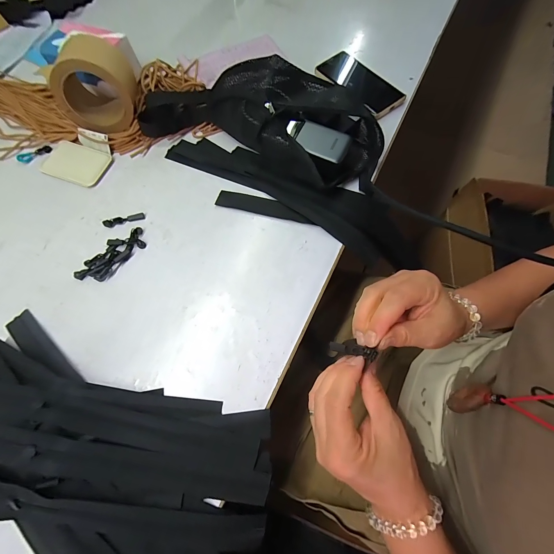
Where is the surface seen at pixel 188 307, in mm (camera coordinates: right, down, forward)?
(-117, 40, 348)

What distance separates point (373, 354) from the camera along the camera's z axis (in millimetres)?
218

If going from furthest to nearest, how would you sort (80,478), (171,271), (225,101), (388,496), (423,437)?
(225,101) → (171,271) → (423,437) → (80,478) → (388,496)

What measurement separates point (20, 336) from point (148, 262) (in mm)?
177

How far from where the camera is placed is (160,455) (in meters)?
0.27

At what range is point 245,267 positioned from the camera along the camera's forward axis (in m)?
0.37

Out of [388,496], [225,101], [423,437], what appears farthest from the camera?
[225,101]

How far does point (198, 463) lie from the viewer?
10.93 inches

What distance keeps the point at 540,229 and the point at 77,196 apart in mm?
1282

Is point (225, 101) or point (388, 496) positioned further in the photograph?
point (225, 101)

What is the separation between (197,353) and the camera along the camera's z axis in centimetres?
32.7

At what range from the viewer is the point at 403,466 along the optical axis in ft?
0.68

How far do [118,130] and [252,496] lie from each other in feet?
1.81

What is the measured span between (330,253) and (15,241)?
455mm

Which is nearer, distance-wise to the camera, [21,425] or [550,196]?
[21,425]

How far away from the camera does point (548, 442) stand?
0.17 meters

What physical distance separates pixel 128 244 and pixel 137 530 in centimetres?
32.6

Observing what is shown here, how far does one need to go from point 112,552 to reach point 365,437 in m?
0.27

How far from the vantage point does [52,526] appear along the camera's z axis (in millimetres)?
254

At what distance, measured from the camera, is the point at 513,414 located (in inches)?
7.59

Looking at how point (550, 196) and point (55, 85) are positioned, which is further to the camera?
point (550, 196)

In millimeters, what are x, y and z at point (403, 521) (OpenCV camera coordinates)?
(101, 196, 210)

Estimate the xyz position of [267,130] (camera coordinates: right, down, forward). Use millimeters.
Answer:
(-14, -210, 378)
